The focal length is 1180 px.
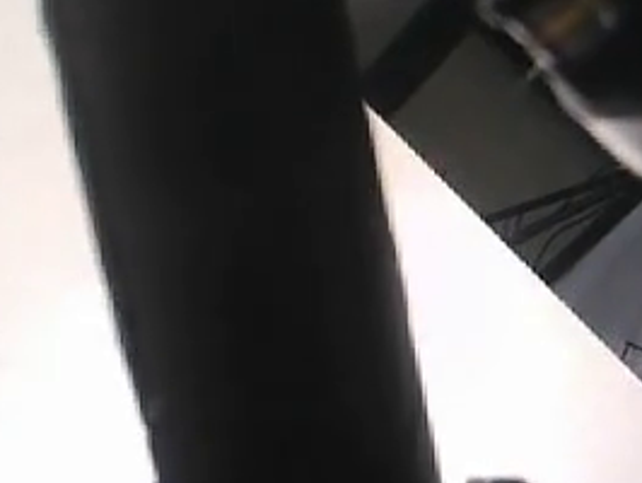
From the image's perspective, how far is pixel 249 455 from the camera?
0.08 metres

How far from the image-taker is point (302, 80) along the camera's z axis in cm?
8.0

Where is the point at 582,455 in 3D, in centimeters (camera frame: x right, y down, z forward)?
(14.3, 11.7, 65.0)

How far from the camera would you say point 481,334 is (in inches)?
26.65

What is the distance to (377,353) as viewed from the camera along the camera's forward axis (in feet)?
0.28

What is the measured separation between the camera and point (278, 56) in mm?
79

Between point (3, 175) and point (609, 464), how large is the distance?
373mm

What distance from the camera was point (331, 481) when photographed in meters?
0.08

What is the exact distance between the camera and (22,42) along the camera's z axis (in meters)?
0.58

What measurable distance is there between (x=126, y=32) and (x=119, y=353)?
15.17 inches

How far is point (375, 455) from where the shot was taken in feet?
0.28

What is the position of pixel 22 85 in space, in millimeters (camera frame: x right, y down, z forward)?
(-138, -72, 550)

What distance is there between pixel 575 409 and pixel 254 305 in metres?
0.63

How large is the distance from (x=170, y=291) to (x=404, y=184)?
2.250 ft

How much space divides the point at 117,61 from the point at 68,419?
34.6 centimetres

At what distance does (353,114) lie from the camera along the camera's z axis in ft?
0.27

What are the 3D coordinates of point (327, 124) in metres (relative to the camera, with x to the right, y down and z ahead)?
(0.000, -0.008, 0.081)
